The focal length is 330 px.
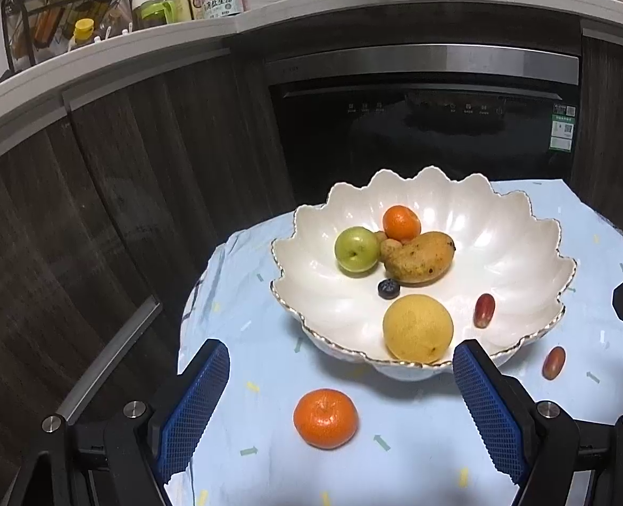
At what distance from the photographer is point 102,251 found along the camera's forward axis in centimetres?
39.6

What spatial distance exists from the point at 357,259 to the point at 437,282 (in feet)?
0.281

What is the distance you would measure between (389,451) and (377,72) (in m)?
0.555

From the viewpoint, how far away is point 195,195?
550 mm

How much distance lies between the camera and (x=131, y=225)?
0.436m

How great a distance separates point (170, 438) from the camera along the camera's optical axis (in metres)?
0.066

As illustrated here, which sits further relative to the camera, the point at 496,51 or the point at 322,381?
the point at 496,51

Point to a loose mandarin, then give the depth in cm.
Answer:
[325, 419], 20.2 cm

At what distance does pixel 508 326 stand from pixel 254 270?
0.946 feet

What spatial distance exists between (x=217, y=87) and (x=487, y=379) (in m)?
0.623

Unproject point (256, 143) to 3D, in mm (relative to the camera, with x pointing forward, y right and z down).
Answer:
(678, -122, -237)

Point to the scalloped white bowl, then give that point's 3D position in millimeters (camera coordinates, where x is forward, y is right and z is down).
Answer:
(521, 234), at (299, 223, -20)

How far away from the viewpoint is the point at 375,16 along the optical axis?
1.434 feet

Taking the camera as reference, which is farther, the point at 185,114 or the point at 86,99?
the point at 185,114

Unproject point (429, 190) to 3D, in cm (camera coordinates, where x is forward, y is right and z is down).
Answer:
(38.5, 14.5, -7.9)

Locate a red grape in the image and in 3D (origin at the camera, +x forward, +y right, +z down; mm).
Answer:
(554, 362), at (204, 197, 91)

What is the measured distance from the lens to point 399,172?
2.006 ft

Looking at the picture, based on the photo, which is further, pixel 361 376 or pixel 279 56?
pixel 279 56

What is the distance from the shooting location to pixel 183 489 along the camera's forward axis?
0.628ft

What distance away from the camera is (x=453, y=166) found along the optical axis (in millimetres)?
555
